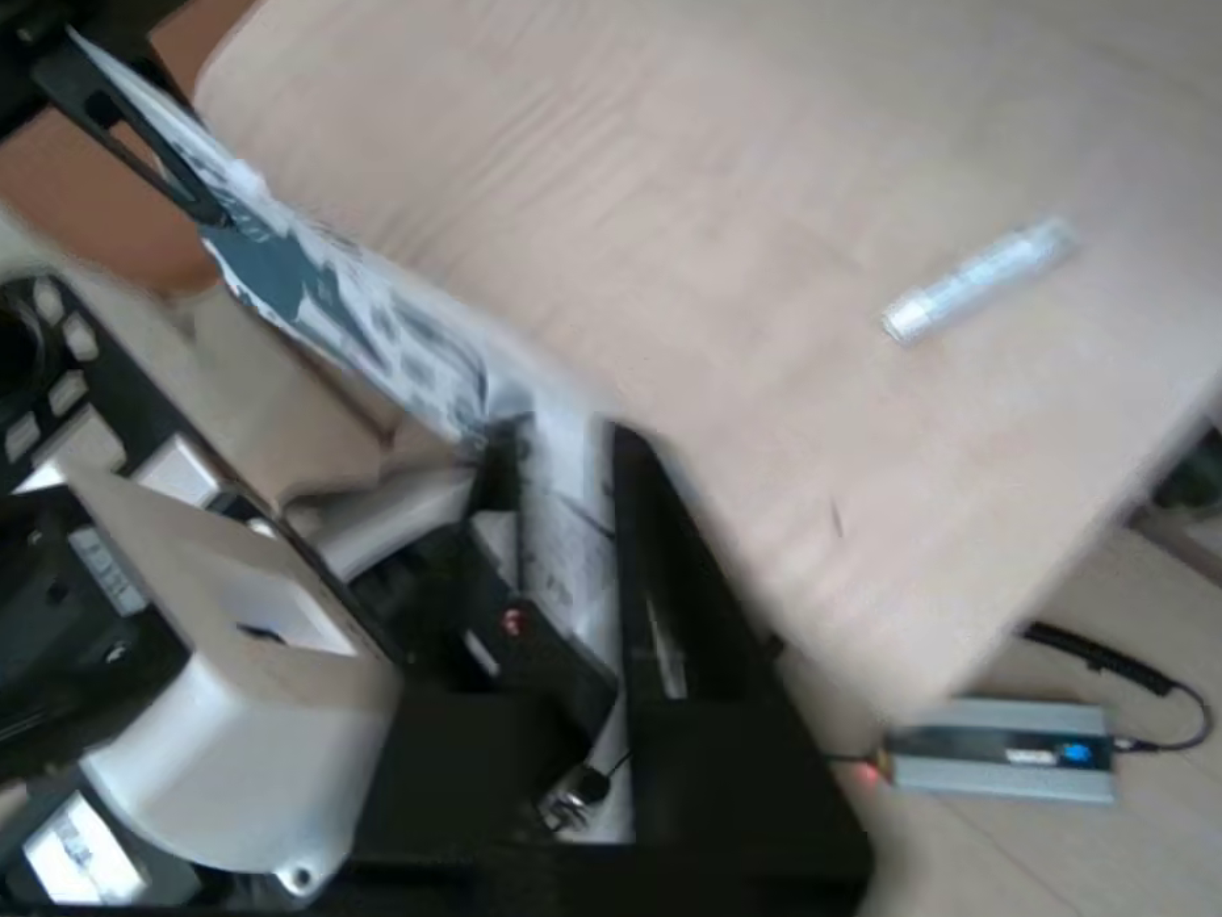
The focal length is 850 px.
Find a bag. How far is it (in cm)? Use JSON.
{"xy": [331, 294], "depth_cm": 26.1}
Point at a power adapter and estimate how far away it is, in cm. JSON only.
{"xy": [1003, 767], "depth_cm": 94.4}
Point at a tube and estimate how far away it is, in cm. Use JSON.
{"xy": [974, 281], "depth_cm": 33.2}
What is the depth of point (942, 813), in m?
0.977
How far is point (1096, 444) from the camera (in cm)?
31.4
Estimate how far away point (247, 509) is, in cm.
60.4
